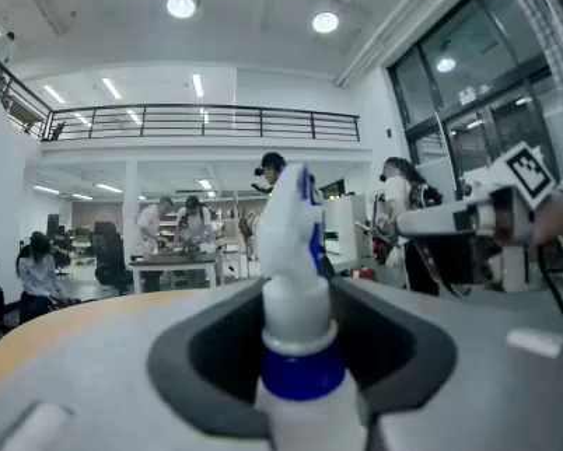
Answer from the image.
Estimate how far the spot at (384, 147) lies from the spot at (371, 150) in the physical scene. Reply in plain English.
It's about 33 cm.
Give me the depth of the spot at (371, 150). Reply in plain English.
Somewhere near 337 cm.
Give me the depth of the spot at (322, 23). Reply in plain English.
217 cm from the camera.
